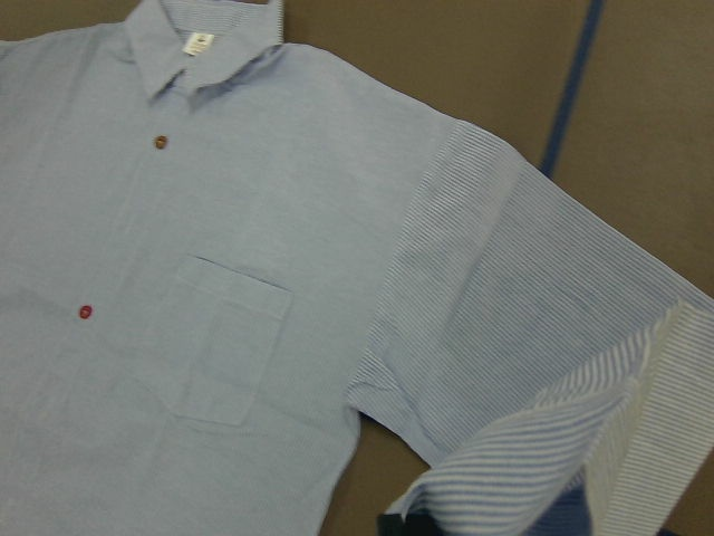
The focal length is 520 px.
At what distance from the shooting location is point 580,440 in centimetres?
18.2

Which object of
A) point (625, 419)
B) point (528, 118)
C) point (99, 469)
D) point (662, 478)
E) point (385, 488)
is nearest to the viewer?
point (625, 419)

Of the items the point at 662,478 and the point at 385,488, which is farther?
the point at 385,488

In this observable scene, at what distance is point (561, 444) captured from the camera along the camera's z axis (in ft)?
0.58

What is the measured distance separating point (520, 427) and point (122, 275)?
0.38 metres

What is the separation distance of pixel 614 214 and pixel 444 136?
0.13 meters

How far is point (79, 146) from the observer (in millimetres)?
512

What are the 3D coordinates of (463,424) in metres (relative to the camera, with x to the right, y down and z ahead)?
(0.069, 0.103, 0.337)

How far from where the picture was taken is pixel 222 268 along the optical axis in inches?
16.58

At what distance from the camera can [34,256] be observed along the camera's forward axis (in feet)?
1.61

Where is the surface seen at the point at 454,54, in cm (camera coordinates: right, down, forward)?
(7.6, -16.7, 40.6)

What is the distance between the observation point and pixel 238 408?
0.39 m

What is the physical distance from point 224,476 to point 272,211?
0.671ft

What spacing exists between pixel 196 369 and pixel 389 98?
0.26 meters

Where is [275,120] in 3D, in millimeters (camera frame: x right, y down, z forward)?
(-72, -126, 443)

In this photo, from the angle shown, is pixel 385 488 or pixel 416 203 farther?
pixel 416 203

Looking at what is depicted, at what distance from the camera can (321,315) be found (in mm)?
376

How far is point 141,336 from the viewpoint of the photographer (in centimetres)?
43.1

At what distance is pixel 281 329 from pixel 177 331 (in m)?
0.10

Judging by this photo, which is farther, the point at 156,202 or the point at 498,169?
the point at 156,202

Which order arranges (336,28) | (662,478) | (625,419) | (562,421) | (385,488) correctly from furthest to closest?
(336,28) → (385,488) → (662,478) → (625,419) → (562,421)

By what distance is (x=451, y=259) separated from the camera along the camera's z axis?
1.193ft

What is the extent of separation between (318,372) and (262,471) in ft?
0.27
